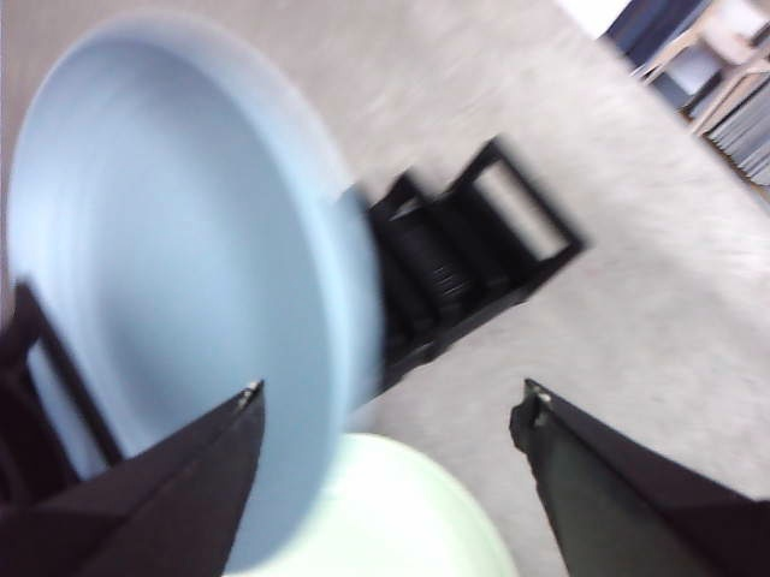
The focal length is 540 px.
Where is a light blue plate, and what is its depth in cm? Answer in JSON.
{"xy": [188, 241], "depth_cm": 22.5}
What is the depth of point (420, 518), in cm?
32.1
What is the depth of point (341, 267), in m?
0.17
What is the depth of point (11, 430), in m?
0.25
